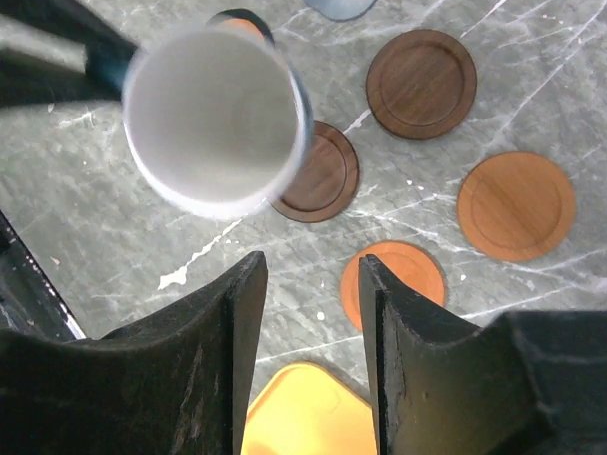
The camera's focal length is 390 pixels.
As seen in the picture, which way should the gripper move horizontally to close the gap between itself and the orange coaster @ (417,272)? right
To get to the orange coaster @ (417,272), must the brown coaster @ (325,175) move right or left in the picture? right
Will moving the gripper forward by 5 centimeters overshoot the orange coaster @ (417,272) at the fingertips? no
